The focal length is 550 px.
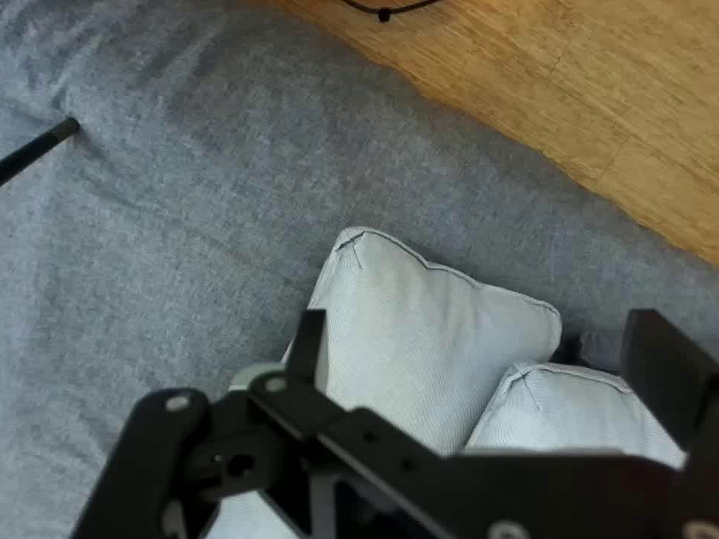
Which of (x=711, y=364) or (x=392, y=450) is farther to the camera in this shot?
(x=711, y=364)

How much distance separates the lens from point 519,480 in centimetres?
9.0

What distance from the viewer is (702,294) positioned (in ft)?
3.044

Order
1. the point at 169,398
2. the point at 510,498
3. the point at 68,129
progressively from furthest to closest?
the point at 68,129
the point at 169,398
the point at 510,498

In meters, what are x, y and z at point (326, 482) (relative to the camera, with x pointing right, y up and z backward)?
(-0.005, -0.036, -0.093)

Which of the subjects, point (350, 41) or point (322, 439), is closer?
point (322, 439)

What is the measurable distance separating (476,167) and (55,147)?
0.600 meters

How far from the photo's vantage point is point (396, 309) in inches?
25.79

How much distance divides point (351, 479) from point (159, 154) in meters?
0.740

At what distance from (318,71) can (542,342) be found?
0.497 metres

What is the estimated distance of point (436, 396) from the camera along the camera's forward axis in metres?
0.692

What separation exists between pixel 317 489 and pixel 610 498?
0.157ft

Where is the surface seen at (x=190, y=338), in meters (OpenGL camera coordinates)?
(-0.264, -0.109, -0.868)

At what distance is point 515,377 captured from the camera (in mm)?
619

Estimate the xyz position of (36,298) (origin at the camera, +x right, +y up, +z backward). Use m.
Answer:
(-0.489, -0.044, -0.845)

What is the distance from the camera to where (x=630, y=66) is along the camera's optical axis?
86.5cm

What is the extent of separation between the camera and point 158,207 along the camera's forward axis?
2.525ft

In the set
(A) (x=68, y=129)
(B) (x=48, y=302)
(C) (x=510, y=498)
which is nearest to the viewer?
(C) (x=510, y=498)

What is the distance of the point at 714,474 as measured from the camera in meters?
0.082

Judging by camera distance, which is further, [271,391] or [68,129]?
[68,129]

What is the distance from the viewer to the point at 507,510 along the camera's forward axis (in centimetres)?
7.5

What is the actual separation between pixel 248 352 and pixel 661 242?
2.376 feet

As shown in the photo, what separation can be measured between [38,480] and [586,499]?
108.2cm
